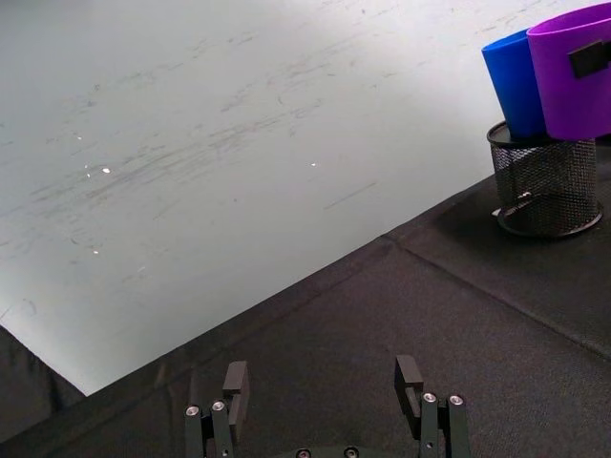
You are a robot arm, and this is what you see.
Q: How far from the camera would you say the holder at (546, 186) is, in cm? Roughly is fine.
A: 33 centimeters
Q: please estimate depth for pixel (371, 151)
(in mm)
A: 730 millimeters
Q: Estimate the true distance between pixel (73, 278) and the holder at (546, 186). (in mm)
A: 690 millimeters
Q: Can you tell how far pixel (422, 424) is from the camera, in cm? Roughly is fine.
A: 13 centimeters
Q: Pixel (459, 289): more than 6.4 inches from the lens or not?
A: yep
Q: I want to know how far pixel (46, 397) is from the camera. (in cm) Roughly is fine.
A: 55 centimeters
